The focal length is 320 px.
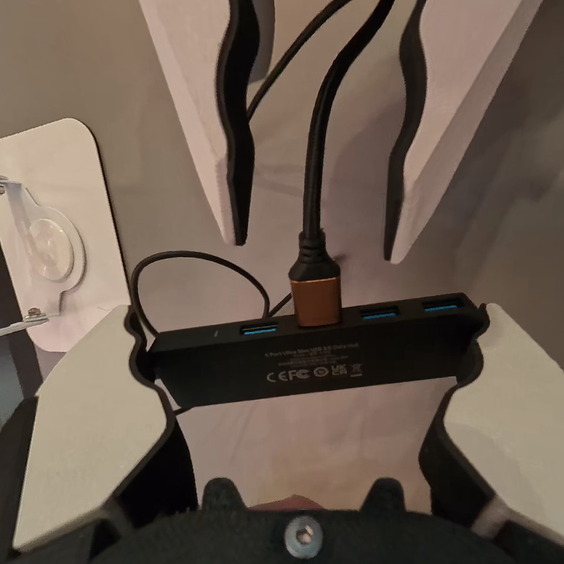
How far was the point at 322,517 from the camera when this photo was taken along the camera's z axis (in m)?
0.047

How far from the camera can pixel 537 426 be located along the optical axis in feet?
0.204

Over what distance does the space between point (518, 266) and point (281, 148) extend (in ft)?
0.619

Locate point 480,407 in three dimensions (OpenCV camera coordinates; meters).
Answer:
(0.047, 0.030, 0.068)

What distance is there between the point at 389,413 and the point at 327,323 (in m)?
0.194

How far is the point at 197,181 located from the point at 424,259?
19.6 cm

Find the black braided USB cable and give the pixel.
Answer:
(314, 168)

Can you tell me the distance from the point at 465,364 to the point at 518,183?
0.168 m

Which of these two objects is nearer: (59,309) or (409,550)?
(409,550)

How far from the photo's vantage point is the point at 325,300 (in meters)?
0.093

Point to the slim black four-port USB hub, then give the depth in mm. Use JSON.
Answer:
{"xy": [316, 364], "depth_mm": 104}

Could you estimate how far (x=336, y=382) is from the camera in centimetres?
10.9

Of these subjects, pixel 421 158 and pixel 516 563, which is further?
pixel 421 158

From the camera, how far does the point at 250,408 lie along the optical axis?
11.79 inches

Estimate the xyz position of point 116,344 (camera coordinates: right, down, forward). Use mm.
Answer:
(-48, 19, 97)

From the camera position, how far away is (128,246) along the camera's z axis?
1.073 feet

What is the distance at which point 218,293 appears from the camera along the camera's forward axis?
0.971 ft

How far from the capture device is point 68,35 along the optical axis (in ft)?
1.036
